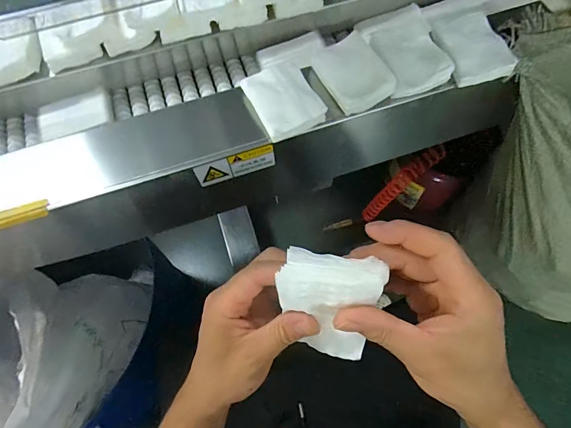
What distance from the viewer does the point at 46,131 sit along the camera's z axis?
1.696 ft

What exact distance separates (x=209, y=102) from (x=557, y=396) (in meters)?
1.433

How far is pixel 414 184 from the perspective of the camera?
1.164m

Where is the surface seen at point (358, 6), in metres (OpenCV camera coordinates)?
(0.129, -0.364, 0.627)

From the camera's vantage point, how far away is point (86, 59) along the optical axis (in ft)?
1.666

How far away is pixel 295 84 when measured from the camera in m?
0.449

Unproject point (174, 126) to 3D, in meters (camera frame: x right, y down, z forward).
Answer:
(-0.167, -0.131, 0.534)

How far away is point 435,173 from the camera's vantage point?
1.143 m

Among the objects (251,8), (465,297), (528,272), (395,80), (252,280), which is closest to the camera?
(465,297)

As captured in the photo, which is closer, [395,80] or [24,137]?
[395,80]

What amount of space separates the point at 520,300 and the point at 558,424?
22.77 inches

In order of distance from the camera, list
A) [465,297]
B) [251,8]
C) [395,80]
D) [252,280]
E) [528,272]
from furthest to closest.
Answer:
[528,272], [251,8], [395,80], [252,280], [465,297]

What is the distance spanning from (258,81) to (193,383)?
1.148 feet

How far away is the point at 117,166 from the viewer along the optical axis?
550 mm

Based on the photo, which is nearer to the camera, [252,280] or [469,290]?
[469,290]

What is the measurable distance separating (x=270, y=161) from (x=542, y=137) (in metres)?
0.410

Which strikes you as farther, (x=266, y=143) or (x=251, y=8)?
(x=251, y=8)

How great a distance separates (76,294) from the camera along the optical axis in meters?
0.892

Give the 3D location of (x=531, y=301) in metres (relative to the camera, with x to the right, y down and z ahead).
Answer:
(0.631, 0.225, 0.918)

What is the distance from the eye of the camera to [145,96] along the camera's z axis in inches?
22.18

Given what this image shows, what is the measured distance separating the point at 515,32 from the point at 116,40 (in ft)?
1.744

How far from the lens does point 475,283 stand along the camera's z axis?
23.2 cm

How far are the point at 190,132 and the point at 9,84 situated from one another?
0.250 metres
